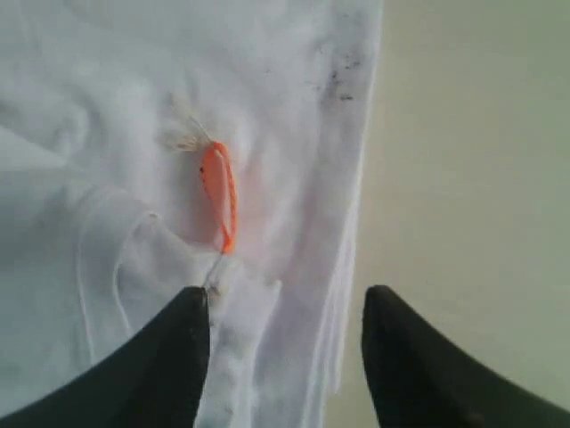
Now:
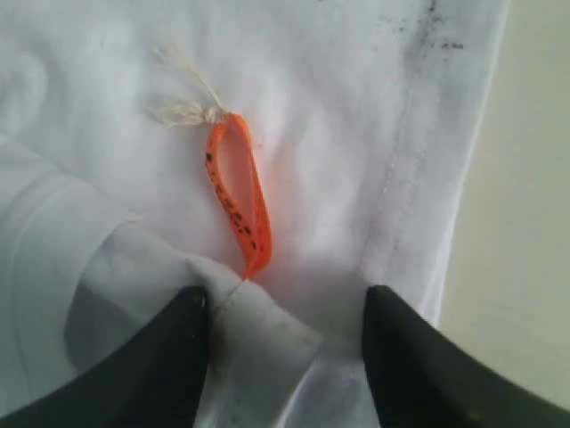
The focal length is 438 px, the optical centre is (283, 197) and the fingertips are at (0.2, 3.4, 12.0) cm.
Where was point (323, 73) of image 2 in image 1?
[273, 114]
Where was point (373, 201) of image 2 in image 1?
[309, 193]
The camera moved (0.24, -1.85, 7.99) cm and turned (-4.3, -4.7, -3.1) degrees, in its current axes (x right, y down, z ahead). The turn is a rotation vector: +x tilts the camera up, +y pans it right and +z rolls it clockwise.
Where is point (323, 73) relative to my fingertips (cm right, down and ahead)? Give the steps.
Match in image 1: (273, 114)
Lens distortion: small
With the camera's turn undone = (273, 114) rotated by (4.3, 4.7, 3.1) degrees = (315, 80)
Parallax in x = 315 - 323 = -8 px, too small to triangulate
Estimated depth ≈ 13.4 cm
Right of the camera = (x - centre x) × depth / focal length = (323 - 283) × 13.4 / 438 = 1.2 cm
Down from the camera = (y - centre y) × depth / focal length = (73 - 197) × 13.4 / 438 = -3.8 cm
From the fingertips = (right, down, depth) - fingertips = (1.2, -3.8, 13.4) - (0.2, 3.4, 12.0) = (1.0, -7.2, 1.4) cm
Between the fingers? no
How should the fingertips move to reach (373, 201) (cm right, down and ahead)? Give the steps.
Match in image 1: (309, 193)
Lens distortion: small
With the camera's turn undone = (309, 193) rotated by (4.3, 4.7, 3.1) degrees = (347, 162)
Parallax in y = 162 - 201 = -39 px
Pixels from centre = 162 - 197 = -35 px
Depth = (focal length × move down - pixels from centre × move ahead) / parallax = (438 × (-1.85) - (-35) × 7.99) / (-39) = (-810.3 - (-279.65)) / (-39) = -530.65 / (-39) = 13.6 cm
Right of the camera = (x - centre x) × depth / focal length = (373 - 283) × 13.6 / 438 = 2.8 cm
Down from the camera = (y - centre y) × depth / focal length = (201 - 197) × 13.6 / 438 = 0.1 cm
From the fingertips = (right, down, depth) - fingertips = (2.8, 0.1, 13.6) - (0.2, 3.4, 12.0) = (2.6, -3.3, 1.6) cm
Between the fingers? no
